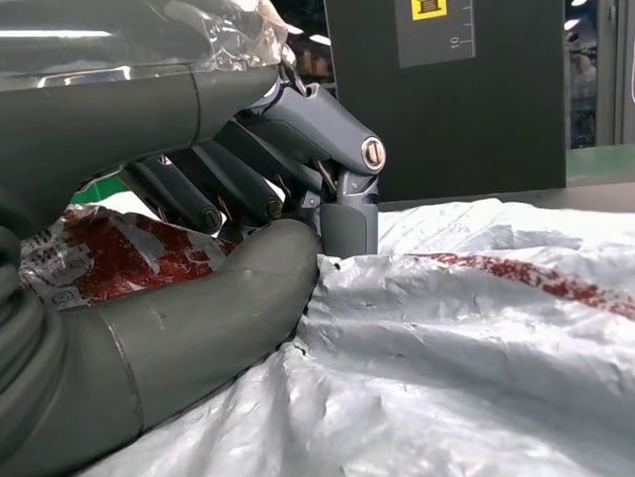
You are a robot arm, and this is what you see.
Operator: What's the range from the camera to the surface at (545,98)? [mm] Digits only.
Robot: 279
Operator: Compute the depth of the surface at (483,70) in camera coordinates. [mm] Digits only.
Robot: 286
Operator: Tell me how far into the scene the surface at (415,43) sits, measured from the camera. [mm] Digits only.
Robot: 294
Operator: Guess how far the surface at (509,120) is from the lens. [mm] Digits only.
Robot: 290
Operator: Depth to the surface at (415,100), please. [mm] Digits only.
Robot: 306
